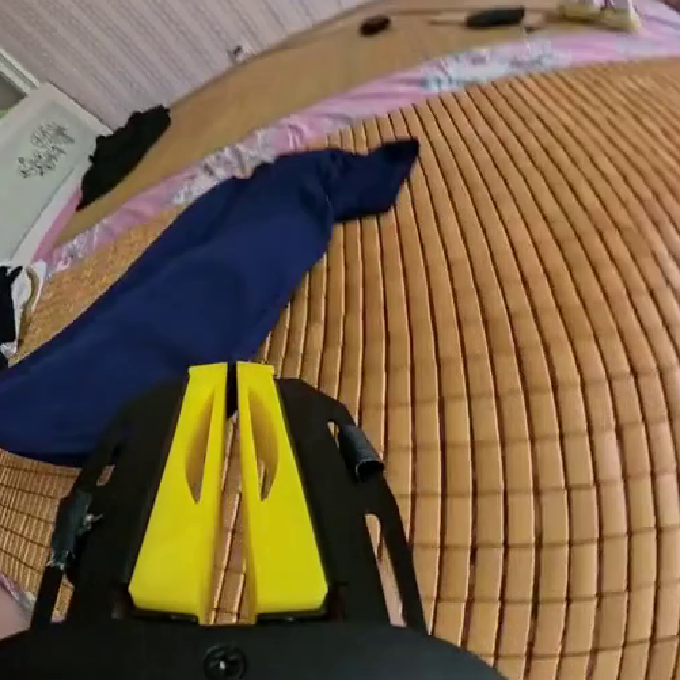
Input: Depth check: which is nearer the camera, the surface at (506, 386) or the surface at (346, 189)?
Output: surface at (506, 386)
Input: From this vantage point, how far off is the surface at (485, 177)? (in mm) Digits only.
Output: 441
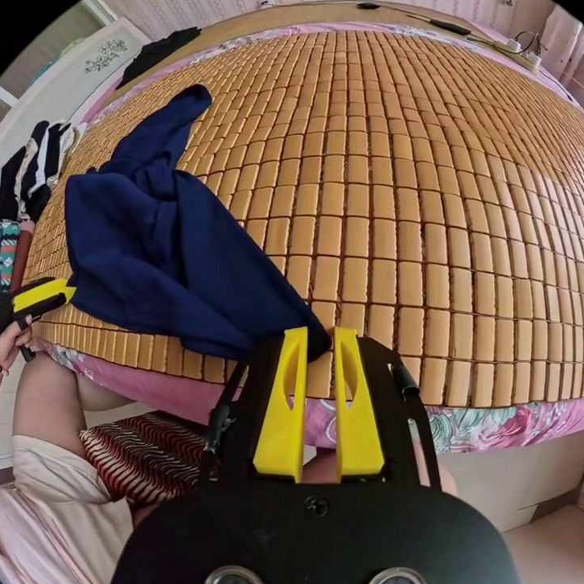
Input: Depth check: which is nearer the camera, the surface at (472, 359) or the surface at (413, 177)?
Output: surface at (472, 359)
Input: From this vantage point, how far off is the surface at (122, 358)? (in mm) Digits only.
Output: 215
